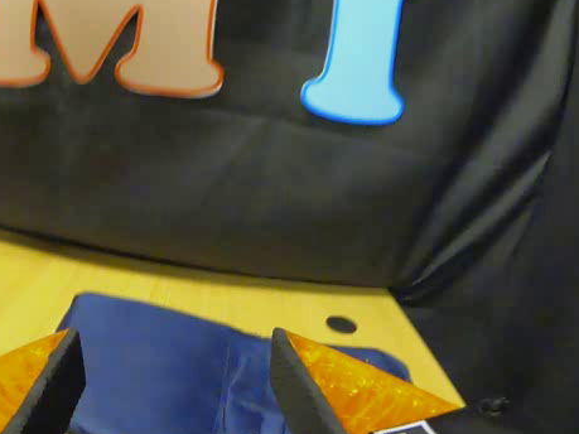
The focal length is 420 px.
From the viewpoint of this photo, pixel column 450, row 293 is 84.1 cm away.
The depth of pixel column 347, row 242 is 69.4 cm.
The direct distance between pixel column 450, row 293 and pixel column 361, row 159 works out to 44.4 cm.
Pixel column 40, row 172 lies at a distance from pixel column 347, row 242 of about 51.0 cm.
